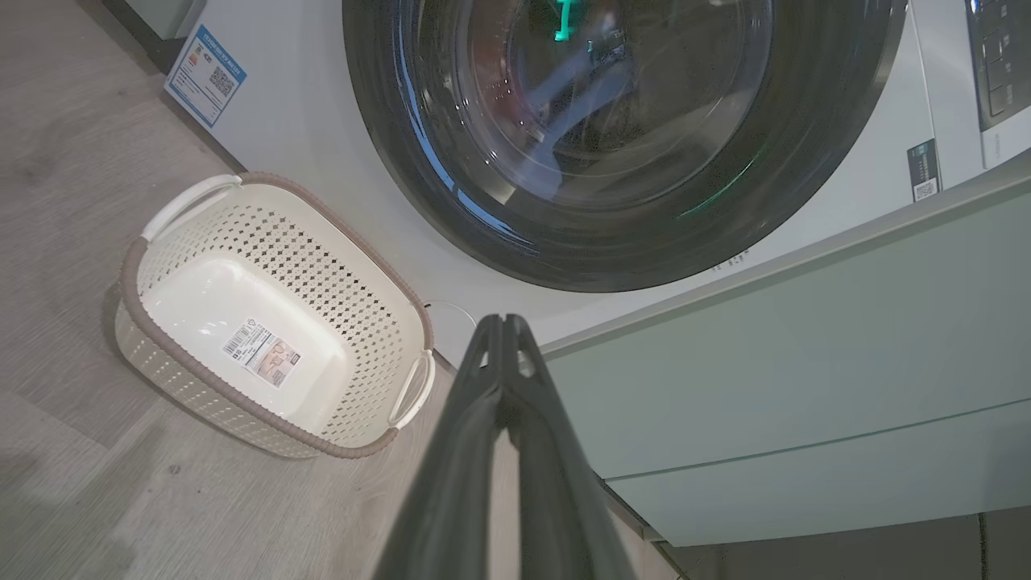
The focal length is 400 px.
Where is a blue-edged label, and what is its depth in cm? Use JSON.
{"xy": [209, 75], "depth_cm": 46.8}
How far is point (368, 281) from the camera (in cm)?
52.8
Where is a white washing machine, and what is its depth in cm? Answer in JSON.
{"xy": [577, 151], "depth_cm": 45.5}
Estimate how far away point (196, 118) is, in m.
0.513
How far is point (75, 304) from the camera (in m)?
0.367
